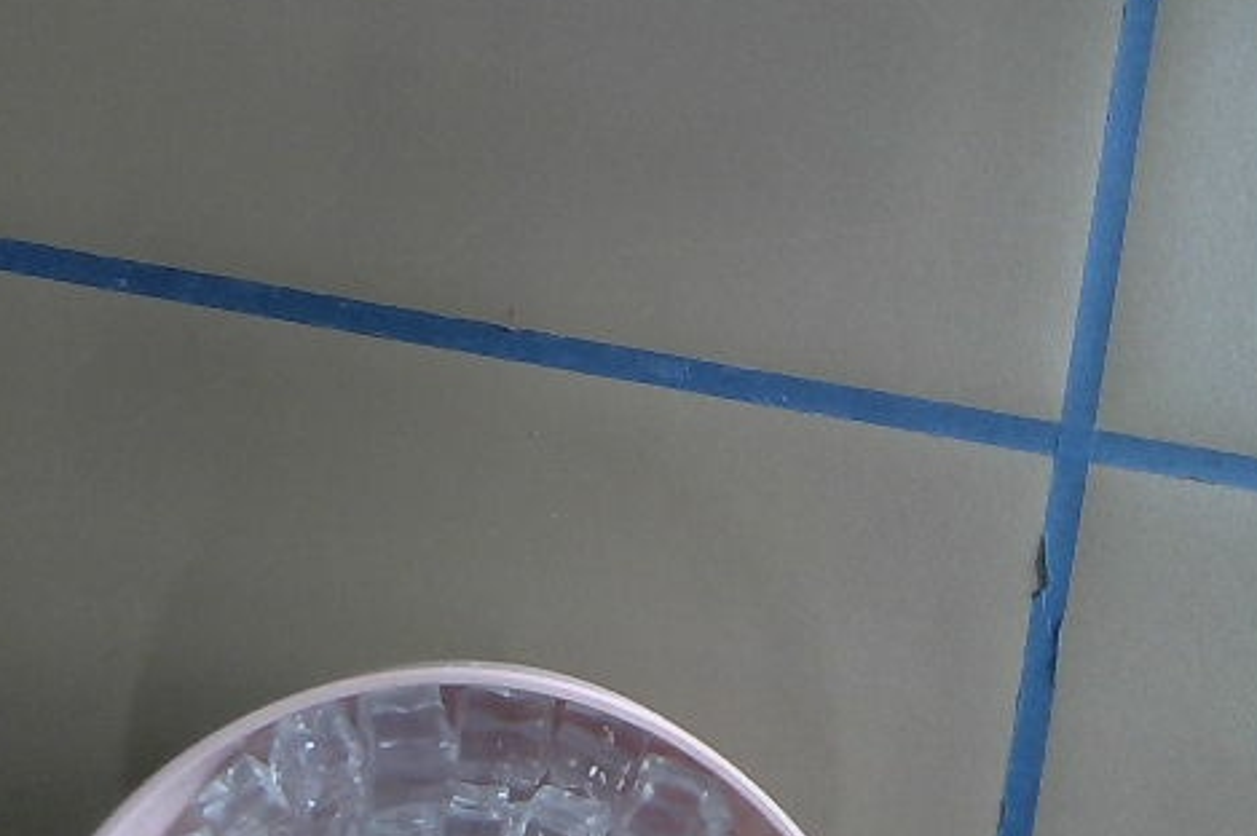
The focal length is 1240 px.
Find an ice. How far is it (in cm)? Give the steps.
Position in the image: (505, 722)
Opposite edges: (460, 736), (548, 745)
Span in the image = √((548 − 460)² + (745 − 736)²) = 88 px
Physical span ≈ 2.3 cm
Depth = focal length × physical span / span in the image = 1240 × 2.3 / 88 = 32.4 cm
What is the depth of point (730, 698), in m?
0.367
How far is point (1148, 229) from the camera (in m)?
0.377
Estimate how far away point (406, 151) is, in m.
0.379
